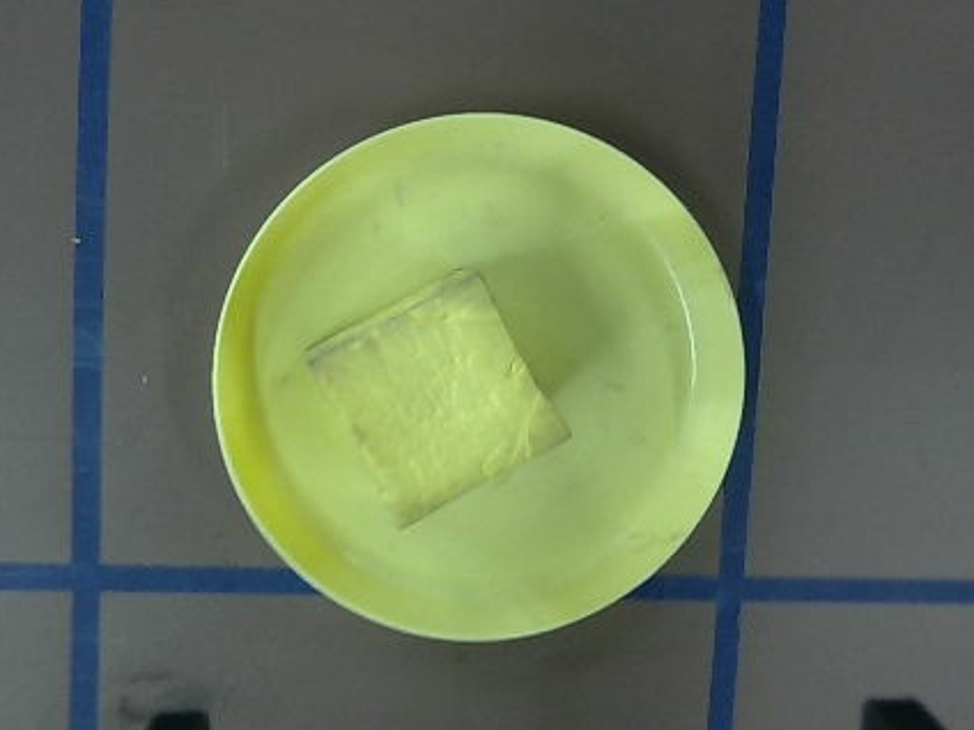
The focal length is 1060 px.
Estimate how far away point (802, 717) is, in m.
0.415
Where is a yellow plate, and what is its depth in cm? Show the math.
Position in the image: (605, 276)
Endpoints: (214, 377), (743, 377)
Size in pixels = 743 − 214 = 529 px
Actual size ≈ 18.6 cm
Distance from the camera = focal length × actual size ÷ size in pixels = 1060 × 18.6 ÷ 529 = 37.3 cm
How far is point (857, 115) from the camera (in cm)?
39.1
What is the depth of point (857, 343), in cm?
40.1
